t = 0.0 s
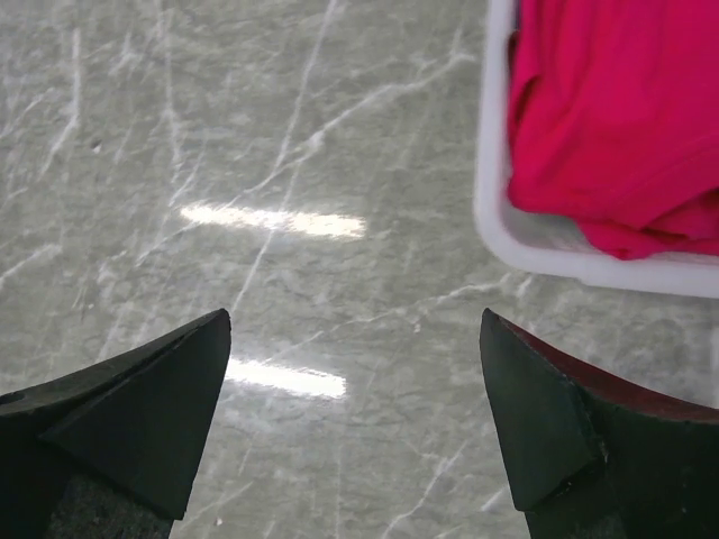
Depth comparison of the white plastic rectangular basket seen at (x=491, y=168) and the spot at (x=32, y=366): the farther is the spot at (x=32, y=366).
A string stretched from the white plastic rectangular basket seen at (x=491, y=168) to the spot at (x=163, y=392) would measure 21 cm.
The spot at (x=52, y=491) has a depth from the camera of 7 cm.
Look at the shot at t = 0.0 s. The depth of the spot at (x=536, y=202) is 27 cm.
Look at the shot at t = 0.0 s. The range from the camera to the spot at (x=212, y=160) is 41 cm.
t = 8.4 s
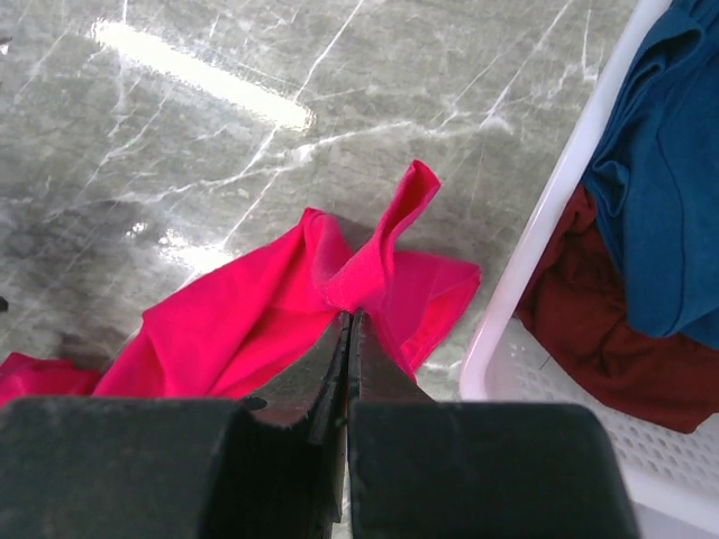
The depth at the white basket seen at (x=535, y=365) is 31 cm.
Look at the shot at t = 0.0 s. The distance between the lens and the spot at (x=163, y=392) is 10 cm.
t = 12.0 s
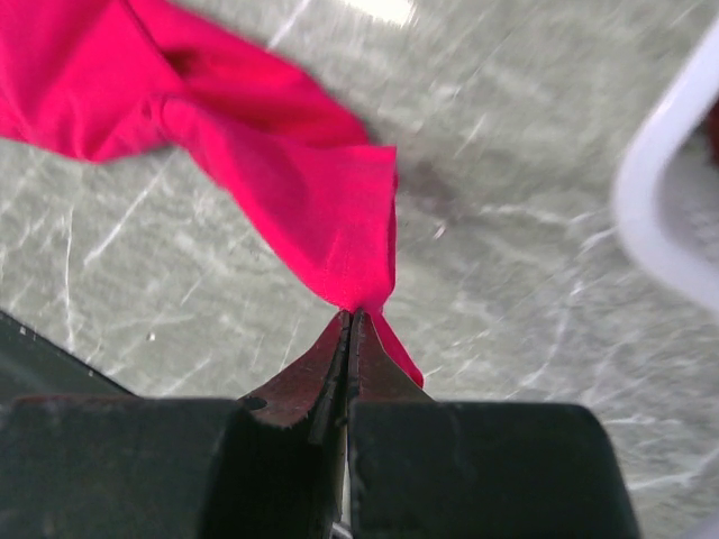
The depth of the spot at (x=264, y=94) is 26 cm.
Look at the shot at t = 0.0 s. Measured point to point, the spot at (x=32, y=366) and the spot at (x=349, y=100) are 43 cm apart.
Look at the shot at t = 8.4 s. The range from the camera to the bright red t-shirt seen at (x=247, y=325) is 32 cm.
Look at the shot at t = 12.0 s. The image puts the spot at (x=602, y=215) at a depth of 25 cm.
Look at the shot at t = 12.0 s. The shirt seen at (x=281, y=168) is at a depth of 27 cm.
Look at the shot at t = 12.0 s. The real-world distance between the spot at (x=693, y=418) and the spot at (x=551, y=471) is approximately 33 cm.
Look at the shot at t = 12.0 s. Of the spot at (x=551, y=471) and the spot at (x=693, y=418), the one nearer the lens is the spot at (x=551, y=471).
